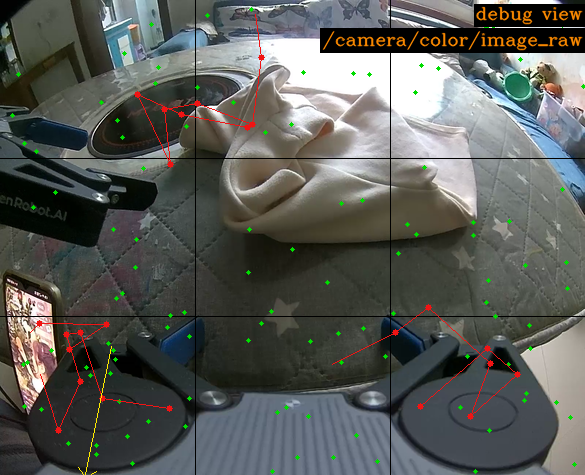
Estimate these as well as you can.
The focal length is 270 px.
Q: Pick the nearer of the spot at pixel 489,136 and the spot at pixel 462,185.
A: the spot at pixel 462,185
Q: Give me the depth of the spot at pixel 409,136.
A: 19.8 cm
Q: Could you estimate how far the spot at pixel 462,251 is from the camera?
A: 19.1 cm
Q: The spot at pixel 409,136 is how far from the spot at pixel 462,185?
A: 7.5 cm
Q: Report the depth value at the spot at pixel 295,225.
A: 15.9 cm
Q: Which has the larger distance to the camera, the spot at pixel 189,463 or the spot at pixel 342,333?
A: the spot at pixel 342,333
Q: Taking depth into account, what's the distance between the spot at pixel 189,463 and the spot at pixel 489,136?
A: 46.4 cm
